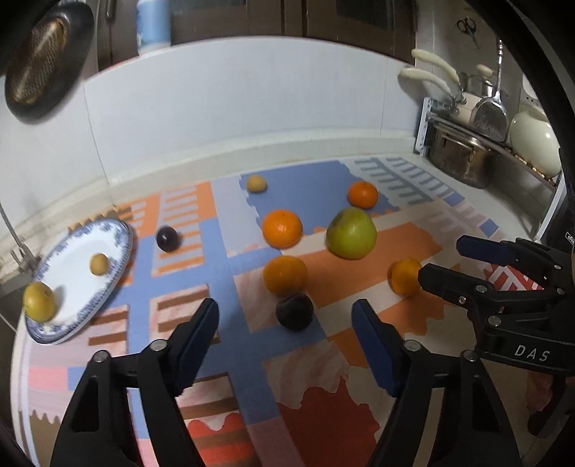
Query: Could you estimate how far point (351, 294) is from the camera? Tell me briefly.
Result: 18.4 cm from the camera.
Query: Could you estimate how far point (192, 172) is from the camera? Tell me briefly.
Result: 34.7 cm from the camera.
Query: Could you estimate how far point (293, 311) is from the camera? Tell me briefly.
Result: 15.0 cm from the camera.
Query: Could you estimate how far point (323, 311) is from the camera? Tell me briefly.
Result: 17.3 cm from the camera.
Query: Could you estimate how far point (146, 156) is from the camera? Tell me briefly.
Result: 30.5 cm from the camera.
